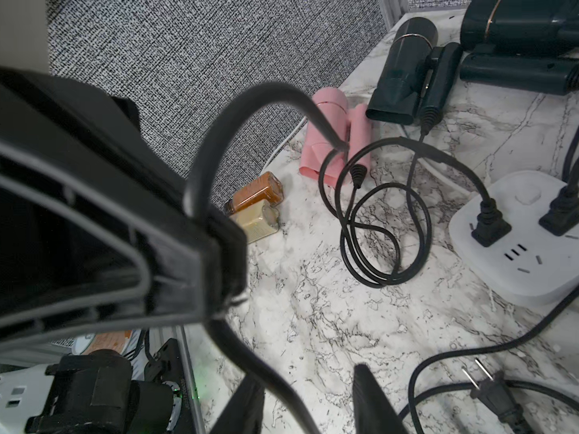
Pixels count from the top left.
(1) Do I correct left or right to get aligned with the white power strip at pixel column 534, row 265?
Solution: right
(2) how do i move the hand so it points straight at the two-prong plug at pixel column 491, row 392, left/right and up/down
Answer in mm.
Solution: 136 mm to the right, 102 mm down
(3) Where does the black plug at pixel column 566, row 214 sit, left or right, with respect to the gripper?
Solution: right
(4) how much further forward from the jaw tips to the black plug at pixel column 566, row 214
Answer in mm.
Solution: 127 mm
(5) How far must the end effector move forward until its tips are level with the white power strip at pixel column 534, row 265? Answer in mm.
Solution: 120 mm
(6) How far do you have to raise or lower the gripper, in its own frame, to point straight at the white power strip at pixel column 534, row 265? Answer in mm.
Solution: 32 mm down
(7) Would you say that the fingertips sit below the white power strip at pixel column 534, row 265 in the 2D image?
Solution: yes
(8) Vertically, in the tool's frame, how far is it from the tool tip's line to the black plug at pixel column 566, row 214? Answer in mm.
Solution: 7 mm up
